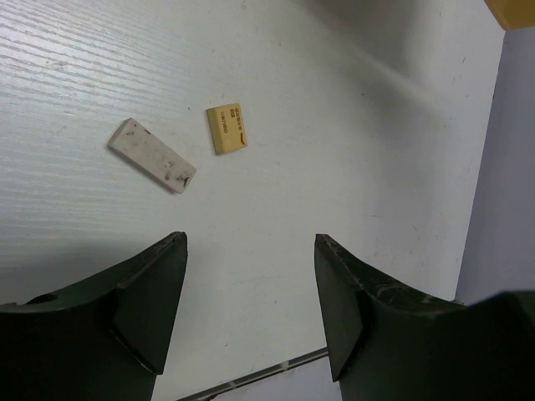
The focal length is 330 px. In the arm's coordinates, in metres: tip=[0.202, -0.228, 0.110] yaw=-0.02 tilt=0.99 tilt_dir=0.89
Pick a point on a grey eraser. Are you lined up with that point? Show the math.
Grey eraser: pixel (152, 155)
Going straight down, the gripper lands at: (155, 210)
Error right in the image ≈ -0.006 m
Error up in the image ≈ 0.037 m
Image right, in the arm's axes = (cos(yaw), sin(yaw)) = (cos(-0.02), sin(-0.02)) = (1.000, -0.020)
Image up, in the arm's axes = (-sin(yaw), cos(yaw)) = (0.020, 1.000)
Move = error right × image right + error up × image up = -0.006 × (1.000, -0.020) + 0.037 × (0.020, 1.000) = (-0.005, 0.037) m
New position = tip + move = (0.202, -0.228) + (-0.005, 0.037) = (0.197, -0.191) m
Length of the move = √((-0.005)² + 0.037²) = 0.037 m
Lined up (within 0.02 m)? 0.037 ≥ 0.02, so no
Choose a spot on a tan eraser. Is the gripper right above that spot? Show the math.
Tan eraser: pixel (226, 127)
Going straight down, the gripper lands at: (155, 210)
Error right in the image ≈ 0.049 m
Error up in the image ≈ 0.056 m
Image right, in the arm's axes = (cos(yaw), sin(yaw)) = (cos(-0.02), sin(-0.02)) = (1.000, -0.020)
Image up, in the arm's axes = (-sin(yaw), cos(yaw)) = (0.020, 1.000)
Move = error right × image right + error up × image up = 0.049 × (1.000, -0.020) + 0.056 × (0.020, 1.000) = (0.050, 0.055) m
New position = tip + move = (0.202, -0.228) + (0.050, 0.055) = (0.252, -0.173) m
Length of the move = √(0.050² + 0.055²) = 0.074 m
Lined up (within 0.02 m)? 0.074 ≥ 0.02, so no
